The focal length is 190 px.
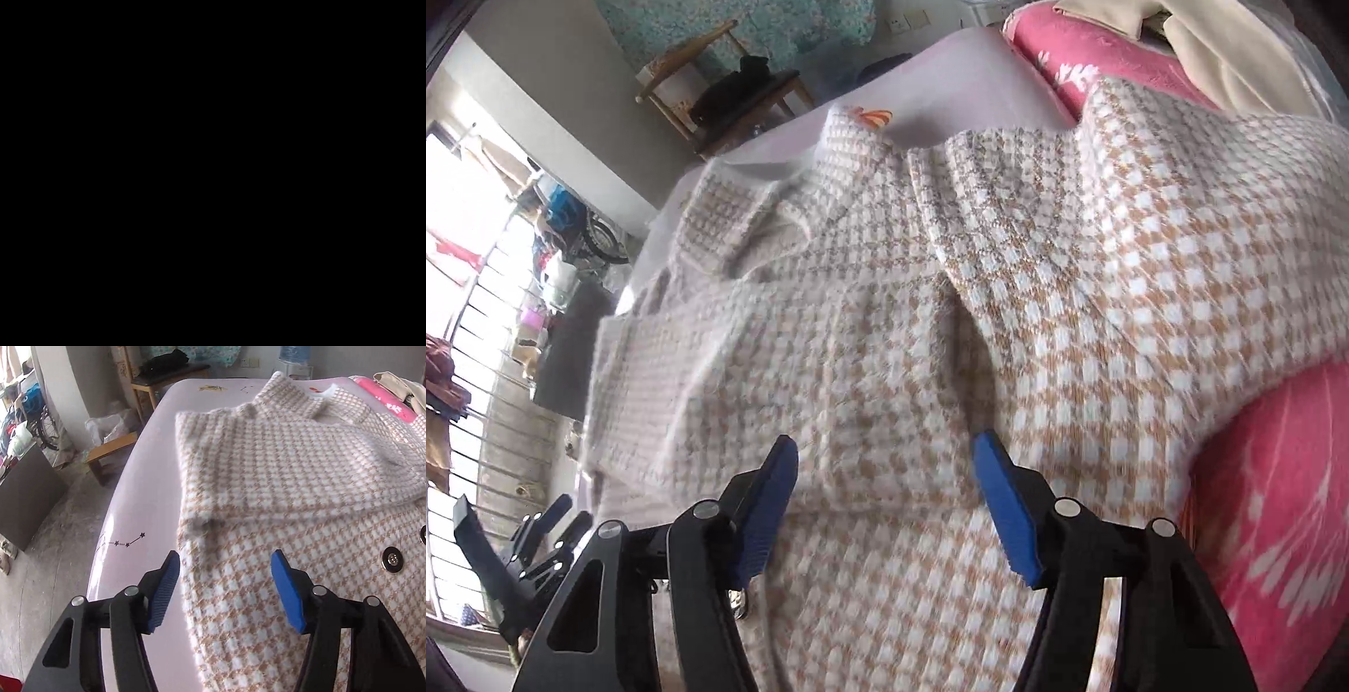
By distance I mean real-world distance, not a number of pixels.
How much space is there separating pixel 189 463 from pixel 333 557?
16.0cm

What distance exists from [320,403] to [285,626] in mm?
342

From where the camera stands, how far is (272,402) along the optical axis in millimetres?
260

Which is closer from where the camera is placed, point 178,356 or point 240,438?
point 240,438

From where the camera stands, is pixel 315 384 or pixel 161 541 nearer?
pixel 161 541

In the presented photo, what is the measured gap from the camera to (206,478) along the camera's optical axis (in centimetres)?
17.4

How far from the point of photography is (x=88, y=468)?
3.429ft

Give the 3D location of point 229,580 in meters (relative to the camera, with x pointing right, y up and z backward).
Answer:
(0.012, -0.045, -0.136)

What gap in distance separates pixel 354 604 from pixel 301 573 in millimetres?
33

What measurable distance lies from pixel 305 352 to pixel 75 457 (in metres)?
1.938

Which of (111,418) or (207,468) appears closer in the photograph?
(207,468)

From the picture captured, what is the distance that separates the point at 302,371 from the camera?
1031mm

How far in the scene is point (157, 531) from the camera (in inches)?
6.87

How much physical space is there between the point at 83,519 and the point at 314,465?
100.0cm

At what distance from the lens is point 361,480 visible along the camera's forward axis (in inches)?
6.00

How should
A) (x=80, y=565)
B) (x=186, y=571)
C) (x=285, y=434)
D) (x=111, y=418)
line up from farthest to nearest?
(x=111, y=418)
(x=80, y=565)
(x=285, y=434)
(x=186, y=571)

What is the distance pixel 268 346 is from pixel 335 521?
5.524 feet

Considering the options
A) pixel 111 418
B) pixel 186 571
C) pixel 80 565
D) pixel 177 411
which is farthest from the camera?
pixel 111 418

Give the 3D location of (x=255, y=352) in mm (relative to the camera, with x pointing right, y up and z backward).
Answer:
(321, 1347, -1108)

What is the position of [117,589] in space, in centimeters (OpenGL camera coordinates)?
(-8.4, -6.2, -14.7)

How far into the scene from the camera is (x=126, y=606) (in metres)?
0.068

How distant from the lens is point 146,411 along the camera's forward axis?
3.819 feet

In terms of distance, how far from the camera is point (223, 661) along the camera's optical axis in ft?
0.337
